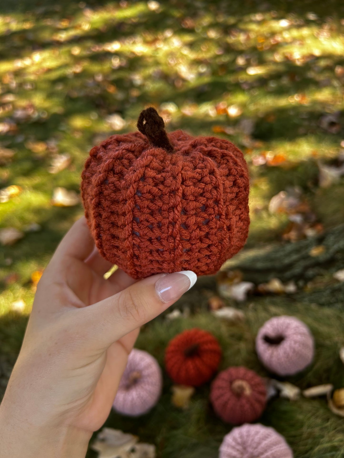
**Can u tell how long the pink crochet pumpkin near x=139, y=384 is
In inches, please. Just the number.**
2.9

